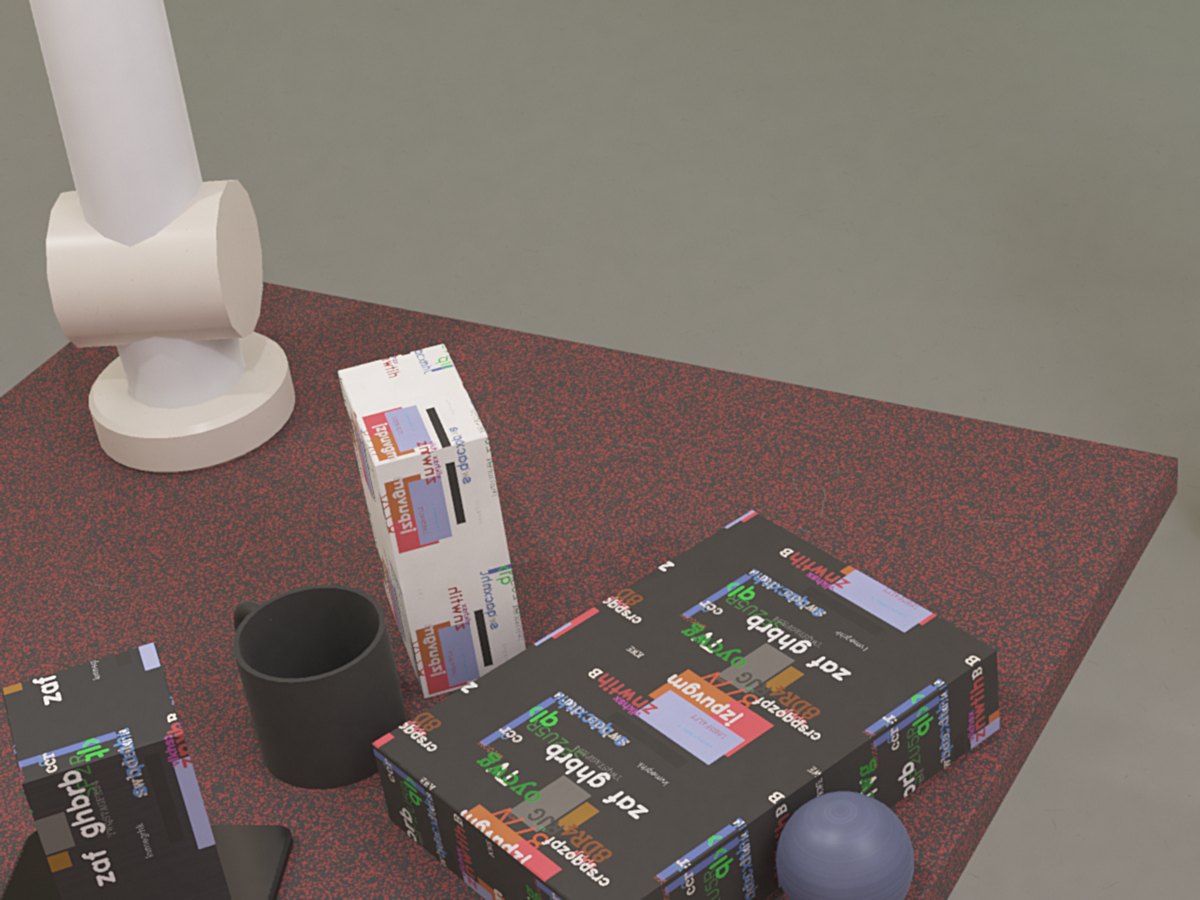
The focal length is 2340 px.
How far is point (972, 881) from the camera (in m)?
2.147
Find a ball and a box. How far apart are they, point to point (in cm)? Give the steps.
Ball: at (844, 851), depth ≈ 110.8 cm
Box: at (688, 727), depth ≈ 120.0 cm
Difference across the image ≈ 8.5 cm
Depth difference = 120.0 - 110.8 = 9.2 cm
Distance = √(difference across the image² + depth difference²) = √(8.5² + 9.2²) = 12.5 cm
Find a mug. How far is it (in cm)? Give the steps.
Position in the image: (326, 708)
Edges: (298, 588), (345, 785)
Apparent size = √((345 - 298)² + (785 - 588)²) = 203 px
Real size ≈ 11.3 cm
Depth = focal length · real size / apparent size = 2340 · 11.3 / 203 = 130.3 cm
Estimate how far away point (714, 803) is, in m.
1.151
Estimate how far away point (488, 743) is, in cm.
120.8
